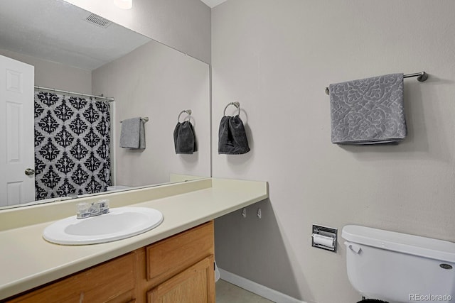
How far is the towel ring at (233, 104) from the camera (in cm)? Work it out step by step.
Opposite edges: (223, 109), (240, 109)
Real size ≈ 13.3 cm
Size in the image = 240 − 223 = 17 px
Focal length ≈ 230 px
Depth = focal length × real size ÷ size in the image = 230 × 13.3 ÷ 17 = 179.9 cm
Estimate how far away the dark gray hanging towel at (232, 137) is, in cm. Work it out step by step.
Opposite edges: (237, 114), (237, 154)
Real size ≈ 30.8 cm
Size in the image = 154 − 114 = 40 px
Depth = focal length × real size ÷ size in the image = 230 × 30.8 ÷ 40 = 177.1 cm
